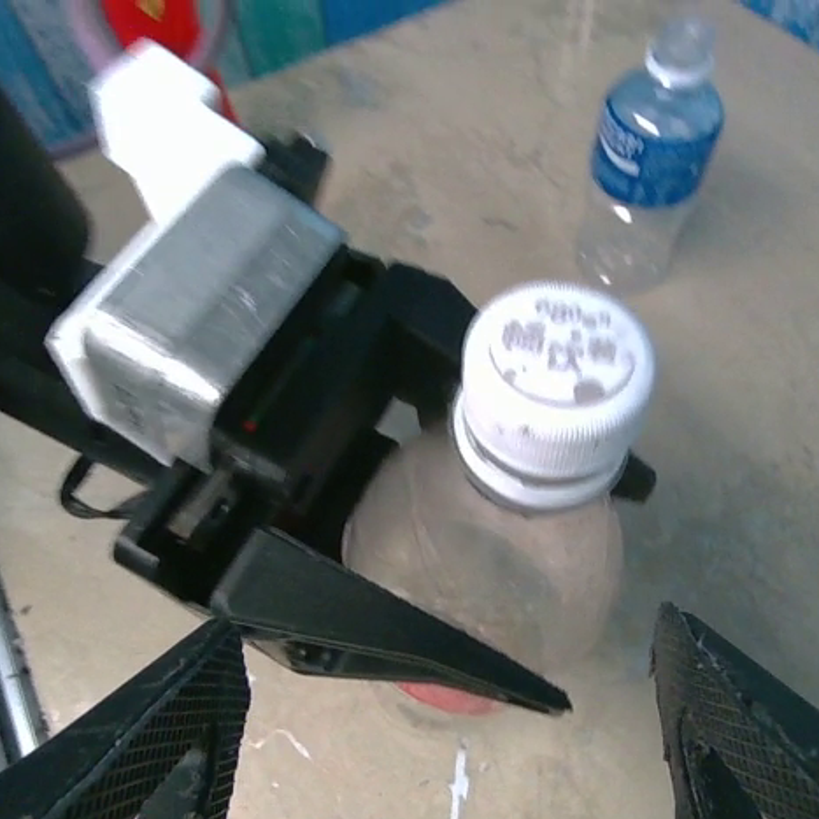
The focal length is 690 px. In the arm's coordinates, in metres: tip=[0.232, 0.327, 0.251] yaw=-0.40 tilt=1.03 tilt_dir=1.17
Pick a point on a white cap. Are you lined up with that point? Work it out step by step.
White cap: at (556, 358)
Spot straight below the gripper: (459, 775)
Gap right in the picture ≈ 0.016 m
Gap up in the picture ≈ 0.037 m
Picture right, in the arm's axes = (cos(yaw), sin(yaw)) = (cos(-0.40), sin(-0.40)) = (0.921, -0.389)
Picture up, in the arm's axes = (-sin(yaw), cos(yaw)) = (0.389, 0.921)
Move = gap right × picture right + gap up × picture up = 0.016 × (0.921, -0.389) + 0.037 × (0.389, 0.921) = (0.029, 0.028) m
Target = tip + move = (0.232, 0.327) + (0.029, 0.028) = (0.261, 0.355) m
Length of the move = √(0.029² + 0.028²) = 0.040 m
Lined up (within 0.02 m)? 0.040 ≥ 0.02, so no
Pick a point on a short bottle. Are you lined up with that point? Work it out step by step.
Short bottle: at (486, 521)
Spot straight below the gripper: (459, 775)
Gap right in the picture ≈ 0.008 m
Gap up in the picture ≈ 0.034 m
Picture right, in the arm's axes = (cos(yaw), sin(yaw)) = (cos(-0.40), sin(-0.40)) = (0.921, -0.389)
Picture up, in the arm's axes = (-sin(yaw), cos(yaw)) = (0.389, 0.921)
Move = gap right × picture right + gap up × picture up = 0.008 × (0.921, -0.389) + 0.034 × (0.389, 0.921) = (0.021, 0.028) m
Target = tip + move = (0.232, 0.327) + (0.021, 0.028) = (0.253, 0.355) m
Length of the move = √(0.021² + 0.028²) = 0.035 m
Lined up (within 0.02 m)? 0.035 ≥ 0.02, so no
